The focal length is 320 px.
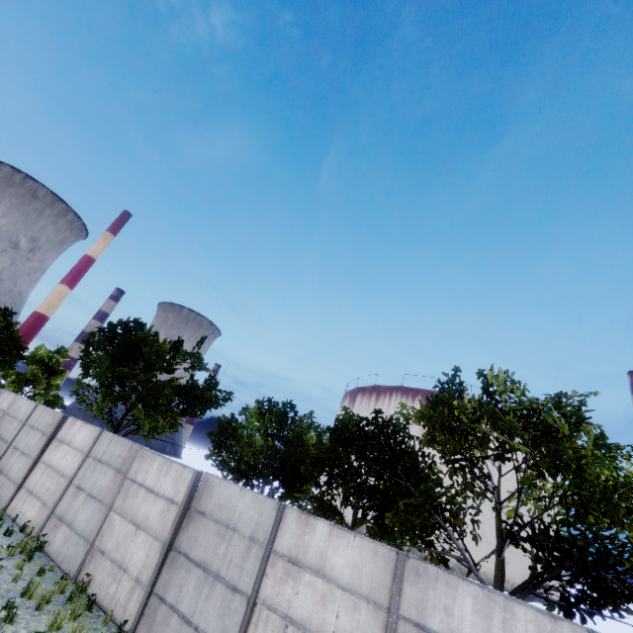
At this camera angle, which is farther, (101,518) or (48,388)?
(48,388)

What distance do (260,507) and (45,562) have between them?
7.45m

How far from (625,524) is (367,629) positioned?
5.90 meters

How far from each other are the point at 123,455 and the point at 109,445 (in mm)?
1048

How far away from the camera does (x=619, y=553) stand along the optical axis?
6.27 metres

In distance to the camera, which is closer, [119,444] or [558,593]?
[119,444]

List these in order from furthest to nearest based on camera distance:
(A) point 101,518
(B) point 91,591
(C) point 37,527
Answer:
(C) point 37,527 > (A) point 101,518 > (B) point 91,591

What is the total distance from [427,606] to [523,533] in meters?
71.8

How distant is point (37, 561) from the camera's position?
9414mm

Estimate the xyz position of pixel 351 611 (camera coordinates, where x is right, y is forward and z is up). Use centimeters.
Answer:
(67, 601, -561)

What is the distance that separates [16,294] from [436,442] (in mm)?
94199

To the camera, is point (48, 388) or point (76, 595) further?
point (48, 388)

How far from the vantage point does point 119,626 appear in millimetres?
7152

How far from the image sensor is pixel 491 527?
56594mm

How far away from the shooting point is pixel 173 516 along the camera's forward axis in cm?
859

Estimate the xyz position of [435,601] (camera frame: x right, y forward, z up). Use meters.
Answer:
(2.11, 5.60, -5.05)

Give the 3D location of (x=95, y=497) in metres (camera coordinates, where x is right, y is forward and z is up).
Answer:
(-7.28, 10.42, -5.94)

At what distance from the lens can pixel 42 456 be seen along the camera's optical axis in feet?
42.3

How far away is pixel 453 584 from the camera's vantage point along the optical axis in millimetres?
5625

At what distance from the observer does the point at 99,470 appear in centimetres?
1105

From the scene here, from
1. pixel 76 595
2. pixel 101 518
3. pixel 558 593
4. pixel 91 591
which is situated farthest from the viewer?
pixel 558 593

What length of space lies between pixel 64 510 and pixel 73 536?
4.02 ft

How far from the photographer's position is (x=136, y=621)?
7539 mm
